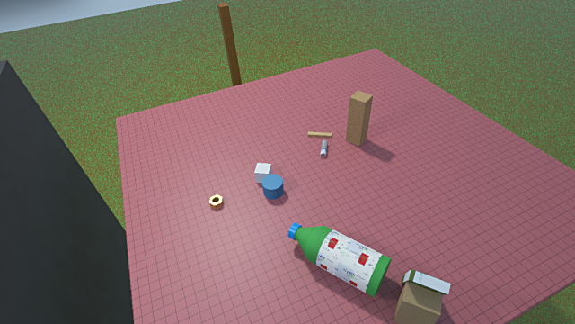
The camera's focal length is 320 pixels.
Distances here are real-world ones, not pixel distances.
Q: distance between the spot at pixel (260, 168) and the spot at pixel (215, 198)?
12cm
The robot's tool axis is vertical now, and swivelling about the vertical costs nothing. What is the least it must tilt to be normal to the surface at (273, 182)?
0 deg
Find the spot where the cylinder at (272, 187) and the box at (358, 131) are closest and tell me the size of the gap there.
23cm
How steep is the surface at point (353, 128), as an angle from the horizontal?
90 deg
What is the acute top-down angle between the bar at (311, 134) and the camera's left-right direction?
9 deg
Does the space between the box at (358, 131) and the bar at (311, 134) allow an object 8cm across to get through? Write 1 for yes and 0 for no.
0
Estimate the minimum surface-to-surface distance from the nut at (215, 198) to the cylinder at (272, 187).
9cm
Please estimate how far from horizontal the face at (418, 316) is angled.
90 deg
